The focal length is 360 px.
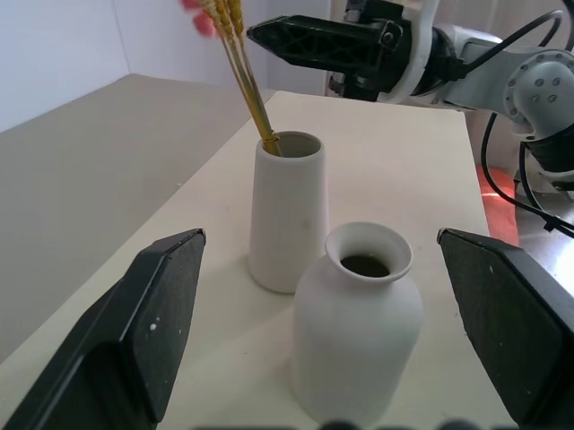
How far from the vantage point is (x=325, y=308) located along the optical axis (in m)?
0.19

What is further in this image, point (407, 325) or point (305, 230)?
point (305, 230)

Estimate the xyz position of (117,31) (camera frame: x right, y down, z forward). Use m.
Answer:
(-0.400, -0.435, 0.829)

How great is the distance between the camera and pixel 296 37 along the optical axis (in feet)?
0.74

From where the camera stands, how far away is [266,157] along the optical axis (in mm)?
261

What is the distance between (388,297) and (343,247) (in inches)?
1.55

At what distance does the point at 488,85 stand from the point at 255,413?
11.75 inches

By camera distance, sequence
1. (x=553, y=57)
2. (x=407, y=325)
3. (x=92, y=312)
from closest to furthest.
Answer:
(x=92, y=312)
(x=407, y=325)
(x=553, y=57)

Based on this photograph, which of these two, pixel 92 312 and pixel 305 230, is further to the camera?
pixel 305 230

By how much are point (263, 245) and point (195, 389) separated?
0.12m

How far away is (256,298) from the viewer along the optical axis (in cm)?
32.6

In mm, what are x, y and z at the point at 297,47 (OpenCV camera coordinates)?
(7, -110, 232)

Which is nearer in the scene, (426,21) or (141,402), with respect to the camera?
(141,402)

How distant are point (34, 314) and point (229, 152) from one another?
33.8cm

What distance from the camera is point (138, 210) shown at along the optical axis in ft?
1.44

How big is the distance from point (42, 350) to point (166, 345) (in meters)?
0.29

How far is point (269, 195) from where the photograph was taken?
0.912ft

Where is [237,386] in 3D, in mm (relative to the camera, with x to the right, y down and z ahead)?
(-36, 127, 260)

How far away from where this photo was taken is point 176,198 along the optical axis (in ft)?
1.50

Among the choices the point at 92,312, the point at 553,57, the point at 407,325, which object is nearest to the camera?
the point at 92,312

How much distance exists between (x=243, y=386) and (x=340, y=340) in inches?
4.44

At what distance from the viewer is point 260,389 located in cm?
25.9

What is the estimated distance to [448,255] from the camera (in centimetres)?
9.6
